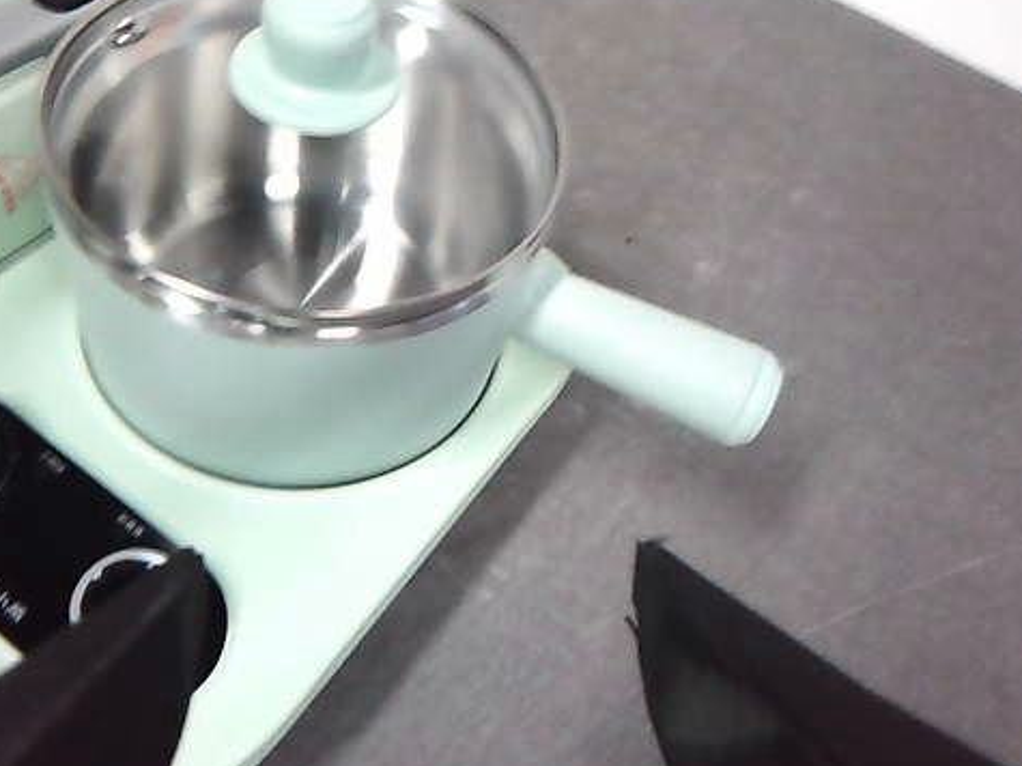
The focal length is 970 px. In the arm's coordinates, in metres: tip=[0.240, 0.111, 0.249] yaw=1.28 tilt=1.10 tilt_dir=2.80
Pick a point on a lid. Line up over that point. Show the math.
Lid: at (250, 89)
Going straight down, the gripper lands: below the picture
Error right in the picture ~ -0.044 m
Error up in the picture ~ 0.174 m
Picture right, in the arm's axes = (cos(yaw), sin(yaw)) = (cos(1.28), sin(1.28)) = (0.287, 0.958)
Picture up, in the arm's axes = (-sin(yaw), cos(yaw)) = (-0.958, 0.287)
Move = error right * picture right + error up * picture up = -0.044 * (0.287, 0.958) + 0.174 * (-0.958, 0.287) = (-0.179, 0.008) m
Target = tip + move = (0.240, 0.111) + (-0.179, 0.008) = (0.061, 0.119) m
Length of the move = sqrt((-0.179)**2 + 0.008**2) = 0.179 m
Lined up before the move (within 0.02 m)? 0.179 >= 0.02, so no
